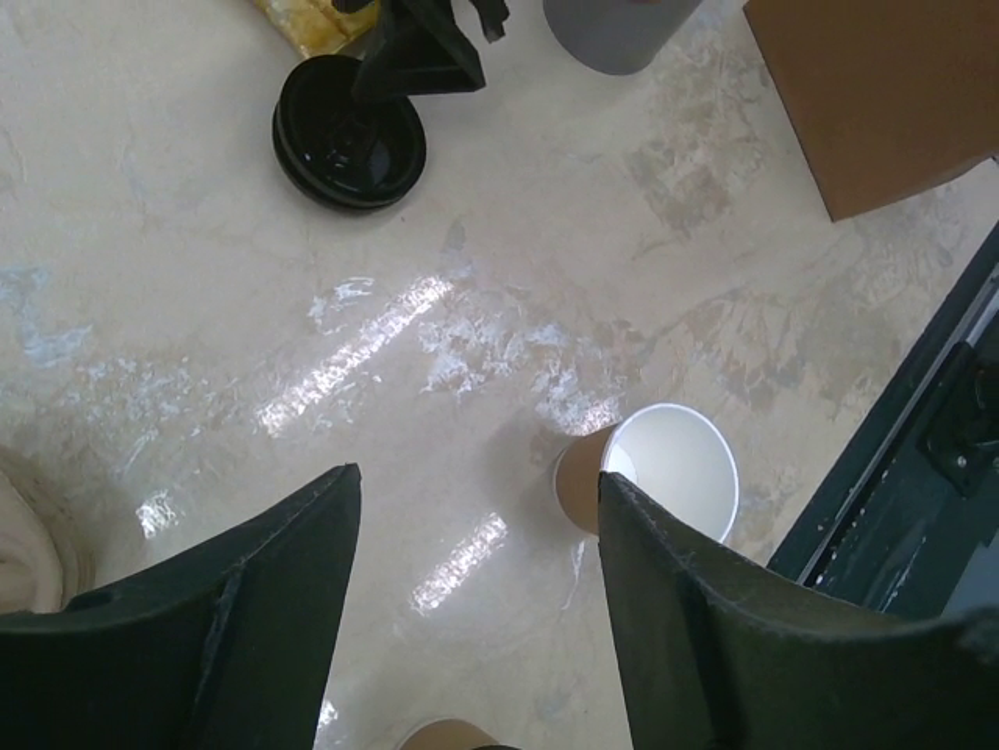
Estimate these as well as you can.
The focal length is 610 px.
Suppose the round black plastic lid leans over sideways onto the kraft cup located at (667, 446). Which side of the round black plastic lid should be propped, left or right, camera's view?
a) right b) left
a
To bring the kraft cup toward the round black plastic lid, should the gripper drag it leftward in the image?
a) yes b) no
a
